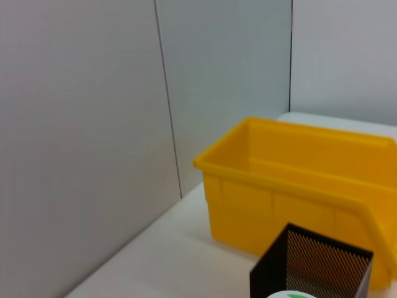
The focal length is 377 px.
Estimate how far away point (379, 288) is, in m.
0.398
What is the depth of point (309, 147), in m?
0.479
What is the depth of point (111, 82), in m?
0.423
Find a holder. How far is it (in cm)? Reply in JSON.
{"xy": [316, 267], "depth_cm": 33.2}
